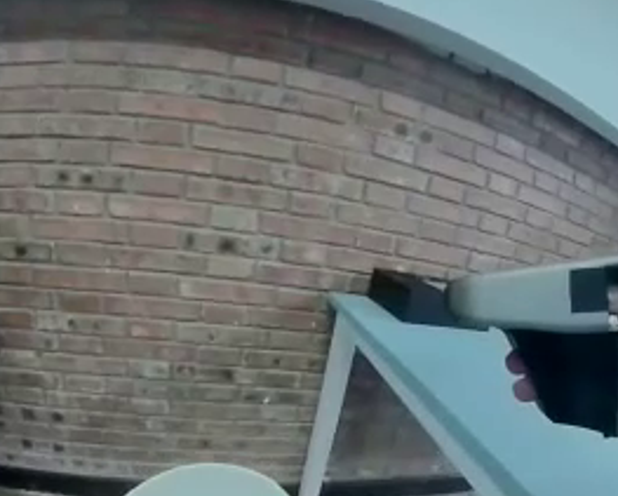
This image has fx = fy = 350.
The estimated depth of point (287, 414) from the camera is 954 mm.
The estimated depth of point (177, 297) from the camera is 839 mm.
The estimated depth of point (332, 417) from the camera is 934 mm.
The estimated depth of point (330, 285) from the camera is 927 mm.
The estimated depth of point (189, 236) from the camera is 827 mm.
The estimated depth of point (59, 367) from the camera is 781 mm.
